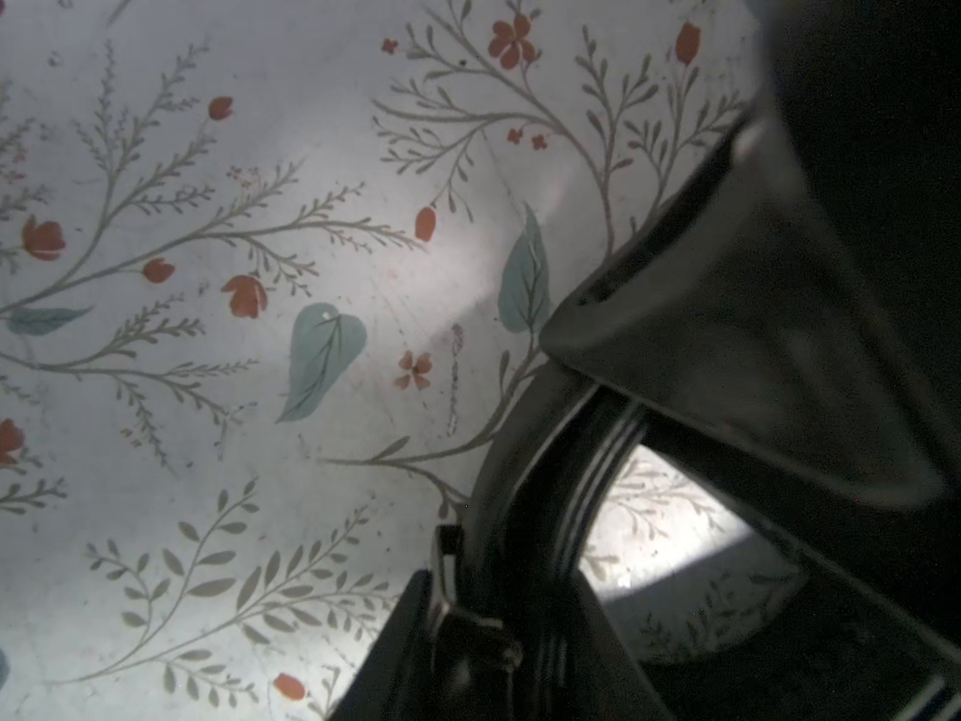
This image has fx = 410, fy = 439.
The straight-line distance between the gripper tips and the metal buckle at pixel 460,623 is 1.8 cm.
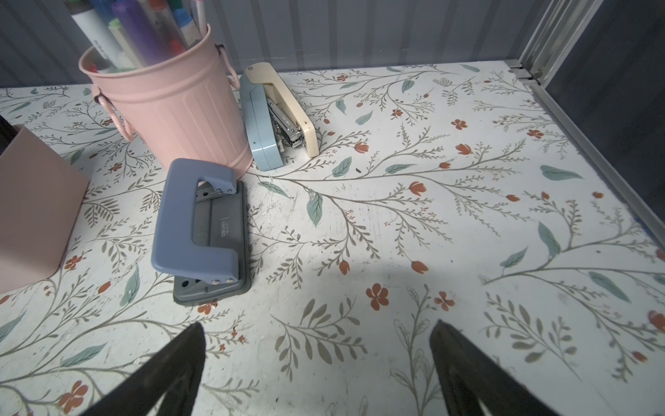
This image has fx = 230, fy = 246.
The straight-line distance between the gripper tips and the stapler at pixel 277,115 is 21.9 cm.
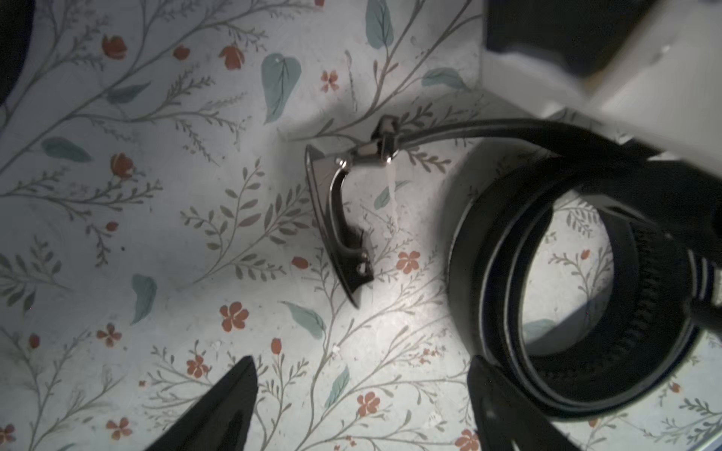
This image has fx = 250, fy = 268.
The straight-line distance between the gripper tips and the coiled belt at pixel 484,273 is 7.0 cm.
